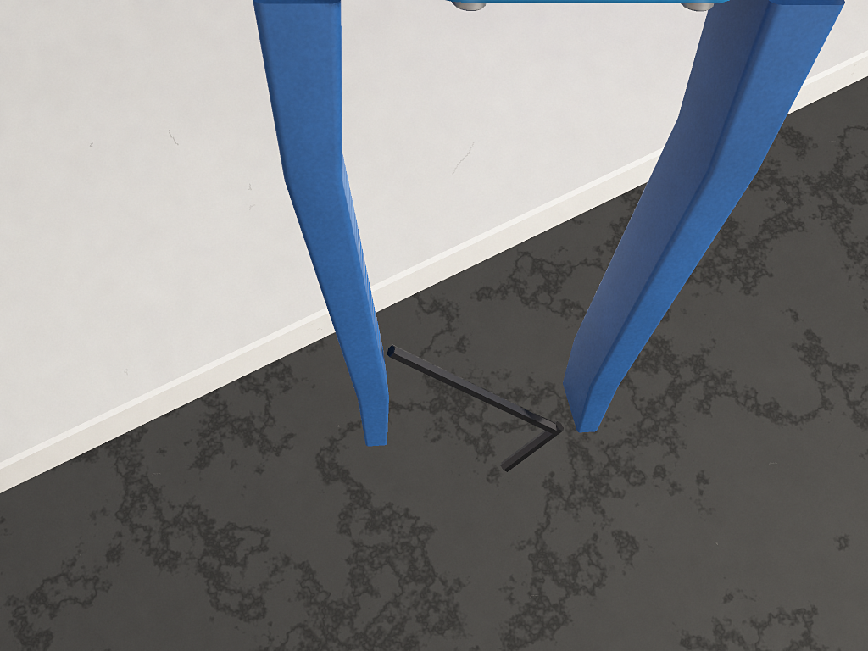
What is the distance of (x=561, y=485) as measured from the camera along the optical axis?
125.3 centimetres

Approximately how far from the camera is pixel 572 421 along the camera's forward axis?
1285mm

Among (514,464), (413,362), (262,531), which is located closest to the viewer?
(413,362)

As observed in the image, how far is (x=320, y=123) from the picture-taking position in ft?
0.496

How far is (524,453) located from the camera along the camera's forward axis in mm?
244

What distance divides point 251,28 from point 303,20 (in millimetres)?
349

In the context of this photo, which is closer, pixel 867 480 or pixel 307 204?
pixel 307 204

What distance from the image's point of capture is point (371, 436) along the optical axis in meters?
0.218

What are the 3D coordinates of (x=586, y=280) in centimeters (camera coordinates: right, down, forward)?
(22.9, -6.8, 136.1)

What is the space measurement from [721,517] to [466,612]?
14.66 inches

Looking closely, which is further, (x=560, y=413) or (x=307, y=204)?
(x=560, y=413)

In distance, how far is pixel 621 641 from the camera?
1182 millimetres

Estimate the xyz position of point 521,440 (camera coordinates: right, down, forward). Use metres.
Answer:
(0.124, 0.162, 1.275)

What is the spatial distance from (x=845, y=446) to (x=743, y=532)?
0.198 m

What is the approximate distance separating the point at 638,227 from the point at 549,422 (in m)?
0.063

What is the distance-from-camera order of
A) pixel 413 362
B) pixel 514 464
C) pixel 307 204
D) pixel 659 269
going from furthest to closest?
pixel 514 464 → pixel 413 362 → pixel 659 269 → pixel 307 204

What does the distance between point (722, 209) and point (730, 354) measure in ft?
3.951

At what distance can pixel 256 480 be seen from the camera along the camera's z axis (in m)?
1.255

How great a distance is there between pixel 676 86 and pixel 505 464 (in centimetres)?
27.6

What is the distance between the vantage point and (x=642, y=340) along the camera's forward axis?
0.671 ft

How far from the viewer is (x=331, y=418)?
1.286m

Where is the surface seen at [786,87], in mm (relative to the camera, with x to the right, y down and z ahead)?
(62, -42, 158)

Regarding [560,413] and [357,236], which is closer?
[357,236]
